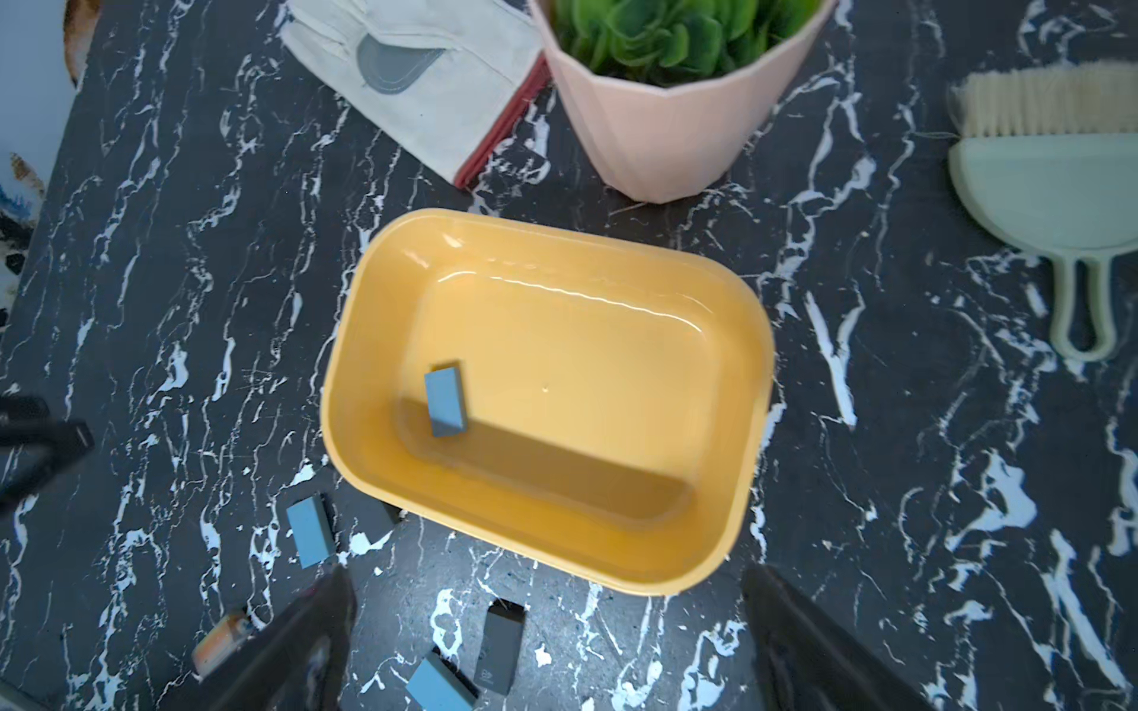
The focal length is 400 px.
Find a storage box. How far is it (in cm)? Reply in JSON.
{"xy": [357, 380], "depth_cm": 26.4}
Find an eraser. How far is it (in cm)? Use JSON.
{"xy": [446, 398], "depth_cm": 28.2}
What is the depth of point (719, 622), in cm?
24.4
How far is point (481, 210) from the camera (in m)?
0.31
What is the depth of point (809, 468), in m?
0.24
